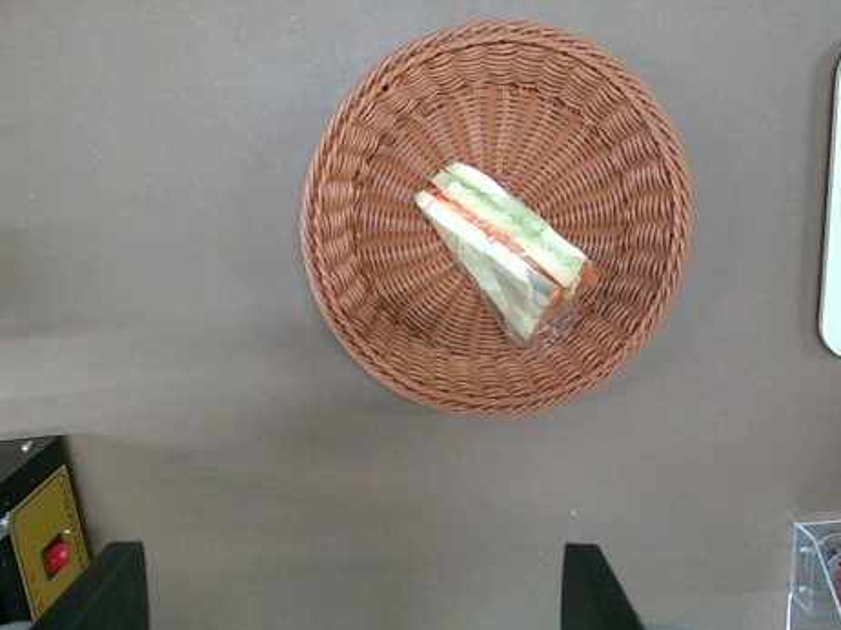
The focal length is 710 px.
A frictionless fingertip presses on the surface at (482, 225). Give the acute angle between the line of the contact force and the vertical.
50 degrees
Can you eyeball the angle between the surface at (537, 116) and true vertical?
89 degrees
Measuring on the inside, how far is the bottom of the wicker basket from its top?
47 mm
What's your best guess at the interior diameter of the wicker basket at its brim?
274 mm
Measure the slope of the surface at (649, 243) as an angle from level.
59 degrees
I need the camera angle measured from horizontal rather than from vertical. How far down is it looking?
78 degrees
